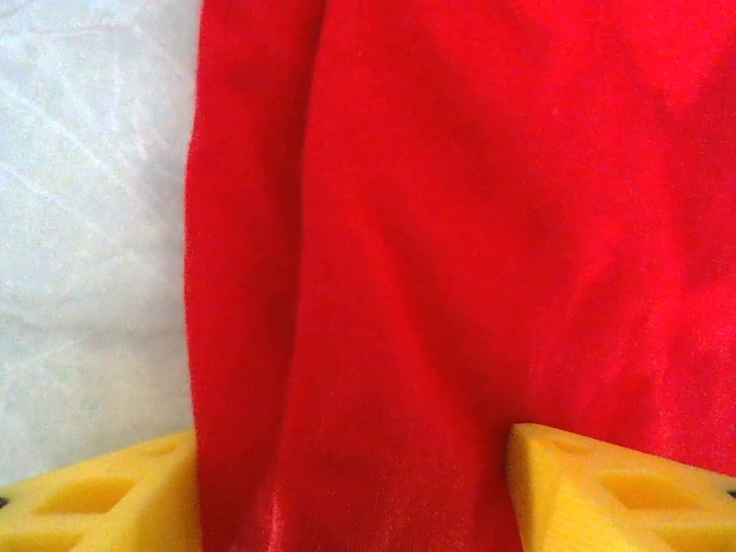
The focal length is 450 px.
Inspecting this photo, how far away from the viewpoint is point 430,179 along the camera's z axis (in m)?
0.085

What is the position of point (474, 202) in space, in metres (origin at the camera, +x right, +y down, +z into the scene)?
(0.022, -0.014, 0.087)

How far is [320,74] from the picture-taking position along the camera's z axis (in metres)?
0.079

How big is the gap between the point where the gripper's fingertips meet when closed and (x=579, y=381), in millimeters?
47

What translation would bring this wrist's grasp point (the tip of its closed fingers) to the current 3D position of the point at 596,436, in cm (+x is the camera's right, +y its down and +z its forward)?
(4.9, -0.2, 0.1)

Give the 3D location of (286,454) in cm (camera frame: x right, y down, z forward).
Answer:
(-1.3, 3.1, 7.9)

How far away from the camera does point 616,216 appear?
0.094 m

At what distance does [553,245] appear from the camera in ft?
0.298

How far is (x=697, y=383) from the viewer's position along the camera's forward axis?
0.322ft

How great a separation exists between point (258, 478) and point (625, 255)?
0.085 meters

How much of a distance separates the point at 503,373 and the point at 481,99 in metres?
0.053

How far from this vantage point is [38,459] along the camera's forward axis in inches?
3.29

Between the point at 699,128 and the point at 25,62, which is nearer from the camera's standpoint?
the point at 25,62

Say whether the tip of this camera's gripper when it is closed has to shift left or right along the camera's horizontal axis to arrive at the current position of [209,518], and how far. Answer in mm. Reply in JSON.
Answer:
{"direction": "left", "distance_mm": 29}

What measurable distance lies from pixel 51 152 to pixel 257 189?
1.37 inches

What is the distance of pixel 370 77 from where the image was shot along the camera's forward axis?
8.0 centimetres

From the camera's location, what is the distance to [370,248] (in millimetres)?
81

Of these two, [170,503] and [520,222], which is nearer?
[170,503]

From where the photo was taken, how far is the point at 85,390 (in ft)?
0.274

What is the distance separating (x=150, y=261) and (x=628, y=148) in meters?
0.098

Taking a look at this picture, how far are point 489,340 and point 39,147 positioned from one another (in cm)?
8.7

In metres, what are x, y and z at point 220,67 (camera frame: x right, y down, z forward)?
(-0.024, -0.036, 0.077)

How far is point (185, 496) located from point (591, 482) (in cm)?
6.4
